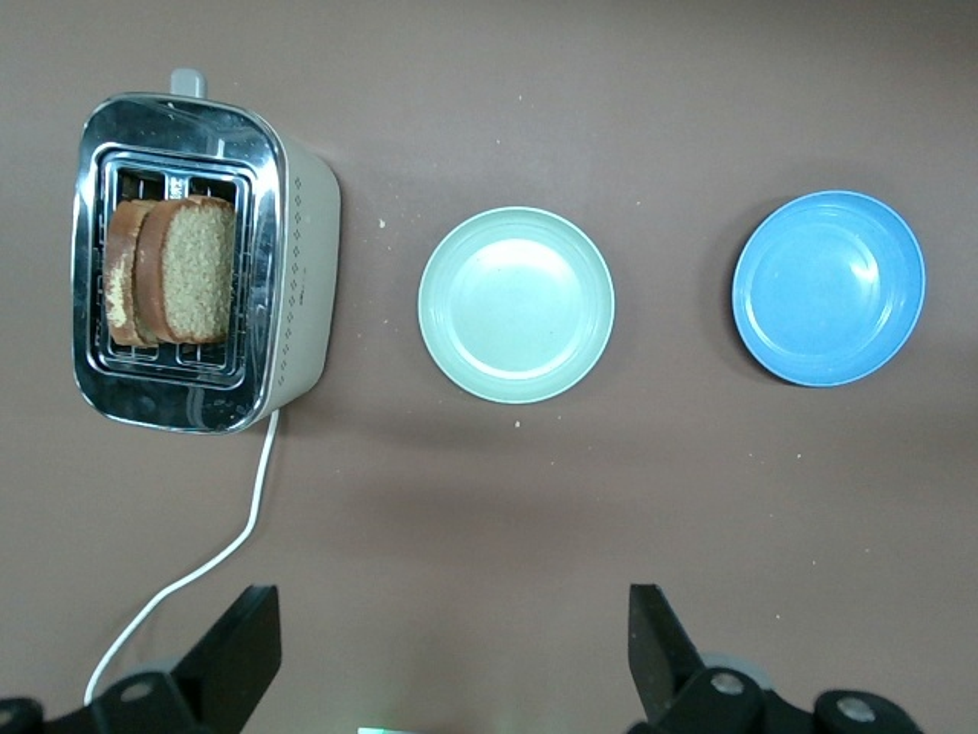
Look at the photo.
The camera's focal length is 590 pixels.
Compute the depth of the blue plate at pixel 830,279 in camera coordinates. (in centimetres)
That's 61.1cm.
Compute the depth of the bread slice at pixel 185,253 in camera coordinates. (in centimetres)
That's 41.0cm.
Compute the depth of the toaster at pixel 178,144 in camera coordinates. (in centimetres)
That's 42.2cm.
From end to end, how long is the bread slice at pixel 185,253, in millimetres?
101mm end to end.
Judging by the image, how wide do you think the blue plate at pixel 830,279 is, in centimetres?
Around 19.8cm across.
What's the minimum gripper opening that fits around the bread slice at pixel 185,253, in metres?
Maybe 0.063m.
